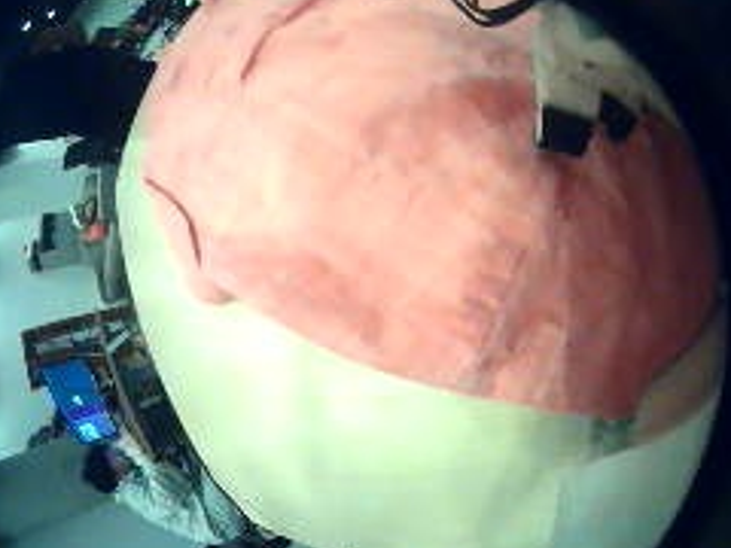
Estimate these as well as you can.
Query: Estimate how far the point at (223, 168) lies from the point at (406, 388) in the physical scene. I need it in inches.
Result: 6.4
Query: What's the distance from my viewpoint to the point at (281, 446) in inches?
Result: 5.2
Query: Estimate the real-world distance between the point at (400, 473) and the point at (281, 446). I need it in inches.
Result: 3.7
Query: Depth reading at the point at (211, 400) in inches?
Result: 6.7
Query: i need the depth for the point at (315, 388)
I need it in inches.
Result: 4.4
